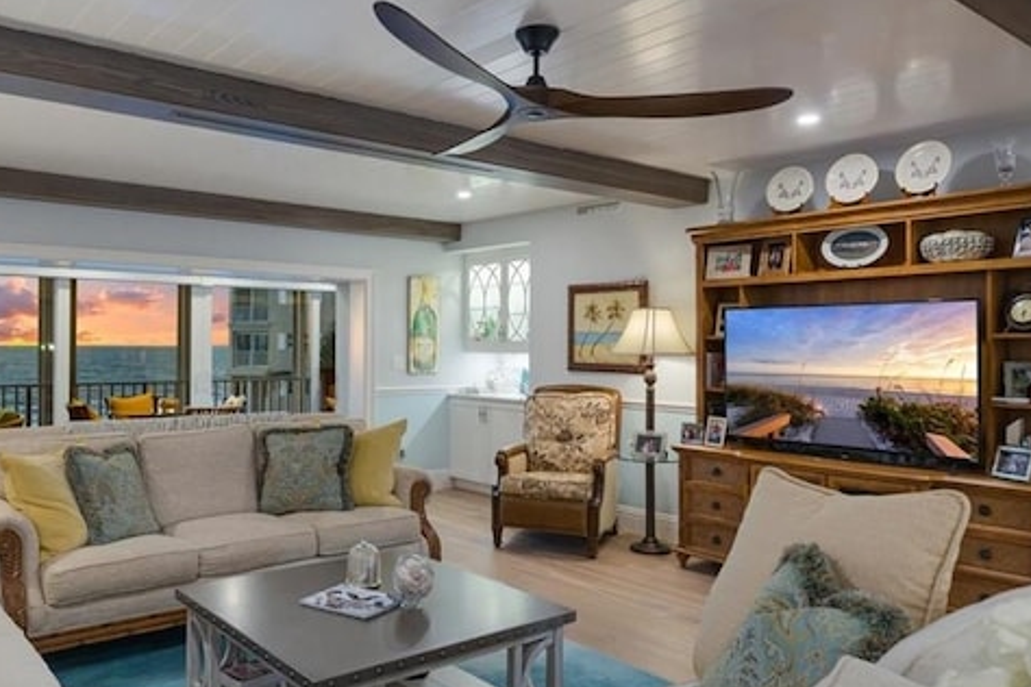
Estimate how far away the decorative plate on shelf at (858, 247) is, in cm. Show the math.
Endpoints: (820, 251), (889, 243)
Physical span ≈ 37.6 cm
Apparent span = √((889 - 820)² + (251 - 243)²) = 69 px
Focal length ≈ 790 px
Depth = focal length · physical span / apparent span = 790 · 37.6 / 69 = 430.5 cm
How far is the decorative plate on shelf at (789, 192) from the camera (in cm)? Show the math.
Endpoints: (764, 190), (814, 189)
Physical span ≈ 28.5 cm
Apparent span = √((814 - 764)² + (190 - 189)²) = 50 px
Depth = focal length · physical span / apparent span = 790 · 28.5 / 50 = 450.3 cm
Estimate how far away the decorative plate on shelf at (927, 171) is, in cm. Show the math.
Endpoints: (895, 167), (951, 167)
Physical span ≈ 28.4 cm
Apparent span = 951 - 895 = 56 px
Depth = focal length · physical span / apparent span = 790 · 28.4 / 56 = 400.6 cm
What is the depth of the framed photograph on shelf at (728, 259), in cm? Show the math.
Endpoints: (704, 260), (752, 260)
Physical span ≈ 29.1 cm
Apparent span = 752 - 704 = 48 px
Depth = focal length · physical span / apparent span = 790 · 29.1 / 48 = 478.9 cm
